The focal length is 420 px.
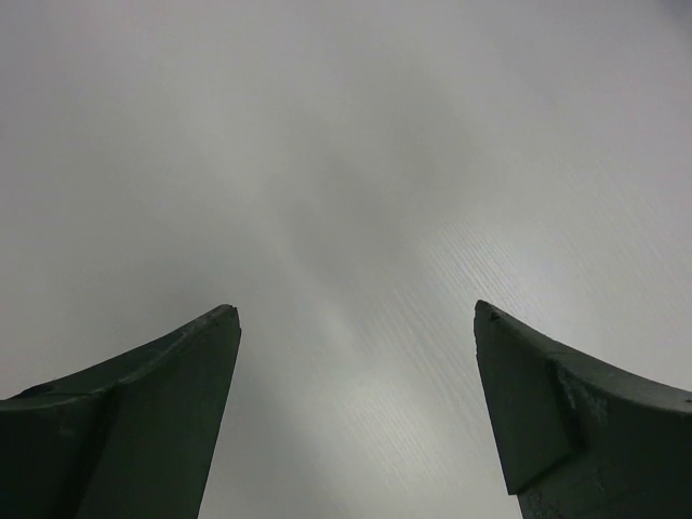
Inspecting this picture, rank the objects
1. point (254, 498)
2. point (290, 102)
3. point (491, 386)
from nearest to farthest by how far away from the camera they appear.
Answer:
point (491, 386)
point (254, 498)
point (290, 102)

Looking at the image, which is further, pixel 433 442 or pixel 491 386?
pixel 433 442

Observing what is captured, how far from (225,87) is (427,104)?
0.536ft

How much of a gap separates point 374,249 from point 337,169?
0.227ft

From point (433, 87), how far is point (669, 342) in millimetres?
288

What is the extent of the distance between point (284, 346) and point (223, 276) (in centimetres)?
6.9

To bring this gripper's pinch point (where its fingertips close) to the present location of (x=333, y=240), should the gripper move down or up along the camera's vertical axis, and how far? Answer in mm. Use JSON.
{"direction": "up", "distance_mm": 34}

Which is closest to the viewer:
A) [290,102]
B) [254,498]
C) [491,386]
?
[491,386]

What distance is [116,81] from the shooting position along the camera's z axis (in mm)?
322

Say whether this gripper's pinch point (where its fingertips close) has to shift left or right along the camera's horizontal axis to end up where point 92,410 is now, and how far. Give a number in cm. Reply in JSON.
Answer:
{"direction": "left", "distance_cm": 4.3}

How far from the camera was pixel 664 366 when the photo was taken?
341 mm

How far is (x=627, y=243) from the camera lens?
0.352 meters

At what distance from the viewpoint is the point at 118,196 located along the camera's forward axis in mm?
311

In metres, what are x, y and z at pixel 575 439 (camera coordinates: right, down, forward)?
(0.042, 0.034, 0.079)

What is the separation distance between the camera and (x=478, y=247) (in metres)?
0.336

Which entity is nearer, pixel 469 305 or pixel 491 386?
pixel 491 386

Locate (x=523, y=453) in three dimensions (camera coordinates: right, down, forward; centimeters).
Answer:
(4.2, 4.8, 10.3)

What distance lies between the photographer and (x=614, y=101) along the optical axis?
0.368 m

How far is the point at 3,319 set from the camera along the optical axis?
0.291 meters

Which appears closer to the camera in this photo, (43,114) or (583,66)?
(43,114)

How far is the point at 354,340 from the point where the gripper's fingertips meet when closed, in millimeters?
171

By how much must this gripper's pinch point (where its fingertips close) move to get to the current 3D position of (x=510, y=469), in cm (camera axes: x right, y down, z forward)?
(4.2, 3.7, -3.6)

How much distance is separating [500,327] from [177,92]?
0.310 meters

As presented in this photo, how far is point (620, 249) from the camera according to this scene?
350 mm

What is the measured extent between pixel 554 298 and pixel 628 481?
29.8 cm

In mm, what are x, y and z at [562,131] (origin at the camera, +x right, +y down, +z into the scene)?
(181, -110, 358)

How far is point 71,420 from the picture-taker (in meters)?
0.063
